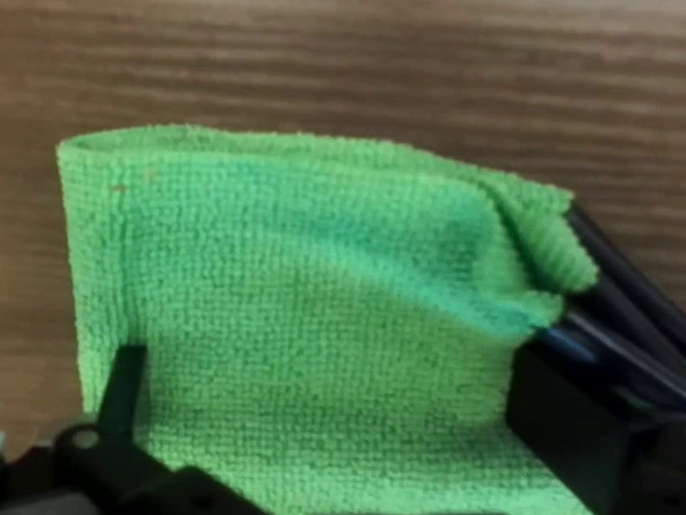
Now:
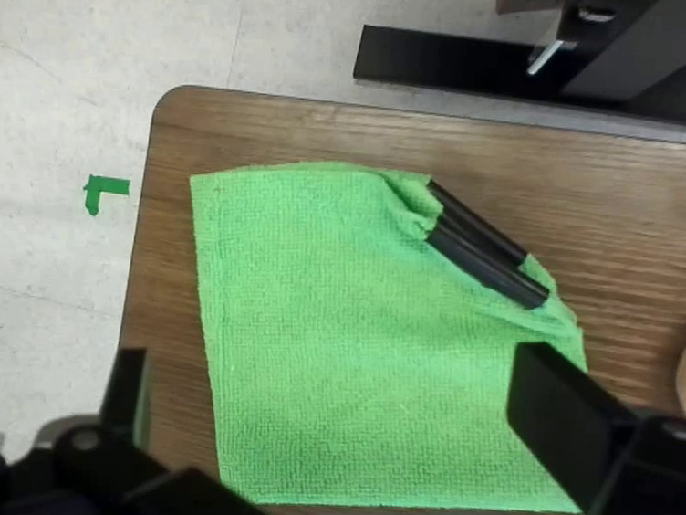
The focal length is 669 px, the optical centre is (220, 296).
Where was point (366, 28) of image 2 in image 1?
out of view
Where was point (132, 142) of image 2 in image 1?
out of view
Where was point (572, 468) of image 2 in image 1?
on the gripper
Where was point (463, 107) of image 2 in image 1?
out of view
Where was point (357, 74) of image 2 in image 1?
out of view
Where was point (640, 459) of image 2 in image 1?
on the gripper
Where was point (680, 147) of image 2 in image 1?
out of view
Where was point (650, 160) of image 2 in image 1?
out of view
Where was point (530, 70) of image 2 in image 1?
out of view
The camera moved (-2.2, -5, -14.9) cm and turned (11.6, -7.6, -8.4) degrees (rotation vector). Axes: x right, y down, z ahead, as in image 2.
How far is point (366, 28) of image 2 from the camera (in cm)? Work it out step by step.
Same point in image 1: out of view, so can't triangulate
Depth ≈ 94.0 cm
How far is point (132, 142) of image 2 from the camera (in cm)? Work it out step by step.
Same point in image 1: out of view, so can't triangulate
Depth ≈ 104.6 cm
